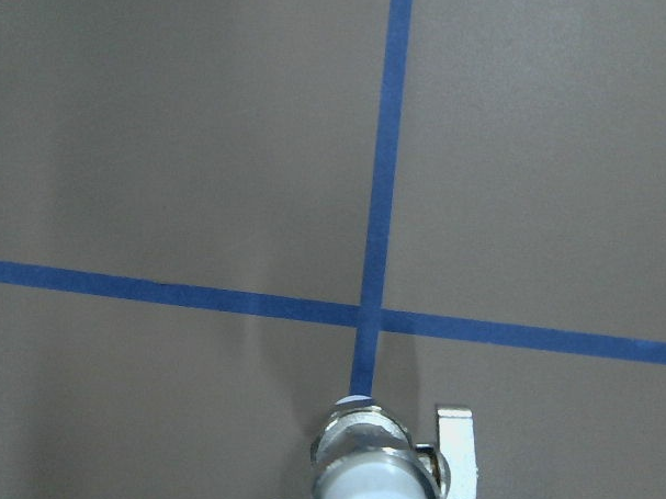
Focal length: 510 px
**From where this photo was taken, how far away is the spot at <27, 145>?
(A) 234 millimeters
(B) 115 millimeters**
(A) 234 millimeters

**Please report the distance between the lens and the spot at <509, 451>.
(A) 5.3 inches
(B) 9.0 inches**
(B) 9.0 inches

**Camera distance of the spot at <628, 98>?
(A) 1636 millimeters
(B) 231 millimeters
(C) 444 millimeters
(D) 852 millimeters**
(B) 231 millimeters

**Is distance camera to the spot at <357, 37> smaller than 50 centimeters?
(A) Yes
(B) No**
(A) Yes

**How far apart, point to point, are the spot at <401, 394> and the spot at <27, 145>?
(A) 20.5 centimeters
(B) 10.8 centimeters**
(A) 20.5 centimeters

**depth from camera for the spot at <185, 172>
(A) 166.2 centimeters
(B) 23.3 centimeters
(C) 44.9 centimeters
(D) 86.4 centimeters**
(B) 23.3 centimeters

